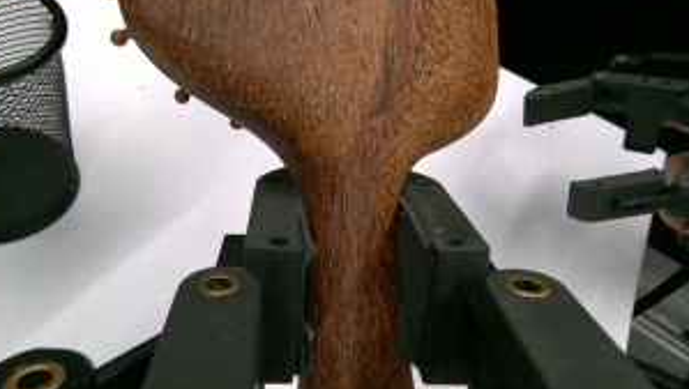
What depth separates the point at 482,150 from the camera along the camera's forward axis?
0.41m

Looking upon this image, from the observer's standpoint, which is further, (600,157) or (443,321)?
(600,157)

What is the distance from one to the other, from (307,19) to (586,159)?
0.41m

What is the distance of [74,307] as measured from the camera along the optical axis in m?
0.23

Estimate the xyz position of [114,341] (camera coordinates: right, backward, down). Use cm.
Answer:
(-10.6, -22.1, 6.8)

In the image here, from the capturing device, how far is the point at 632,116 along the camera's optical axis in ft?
1.01

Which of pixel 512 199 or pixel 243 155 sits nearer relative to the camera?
pixel 243 155

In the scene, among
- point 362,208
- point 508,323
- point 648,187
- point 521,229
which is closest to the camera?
point 508,323

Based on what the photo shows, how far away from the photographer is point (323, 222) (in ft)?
0.30

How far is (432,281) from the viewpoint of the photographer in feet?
0.26

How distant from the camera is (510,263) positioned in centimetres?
33.1

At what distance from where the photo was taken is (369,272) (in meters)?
0.09

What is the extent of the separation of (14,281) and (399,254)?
215mm

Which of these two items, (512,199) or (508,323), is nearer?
(508,323)

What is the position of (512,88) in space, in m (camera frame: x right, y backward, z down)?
(0.159, -0.491, -0.101)

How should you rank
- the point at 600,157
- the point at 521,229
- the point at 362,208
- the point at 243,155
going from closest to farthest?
the point at 362,208 → the point at 243,155 → the point at 521,229 → the point at 600,157

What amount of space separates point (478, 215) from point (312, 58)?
285 millimetres

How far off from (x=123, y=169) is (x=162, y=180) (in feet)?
0.08

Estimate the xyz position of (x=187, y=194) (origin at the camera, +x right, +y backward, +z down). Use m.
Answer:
(-0.094, -0.292, 0.000)

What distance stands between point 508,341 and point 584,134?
0.46 meters

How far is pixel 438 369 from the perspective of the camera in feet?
0.27

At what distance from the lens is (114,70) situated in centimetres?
34.8

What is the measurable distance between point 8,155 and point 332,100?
18.4 cm
